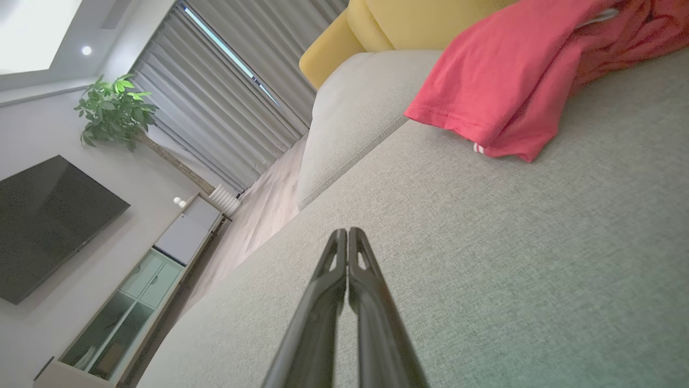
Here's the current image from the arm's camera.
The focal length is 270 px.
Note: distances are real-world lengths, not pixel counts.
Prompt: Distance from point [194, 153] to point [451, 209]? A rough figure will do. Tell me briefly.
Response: My estimate is 4.2 m.

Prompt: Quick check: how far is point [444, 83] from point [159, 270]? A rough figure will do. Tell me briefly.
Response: About 2.5 m, straight-line.

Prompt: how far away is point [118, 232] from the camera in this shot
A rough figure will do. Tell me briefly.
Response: It's 2.3 m away.

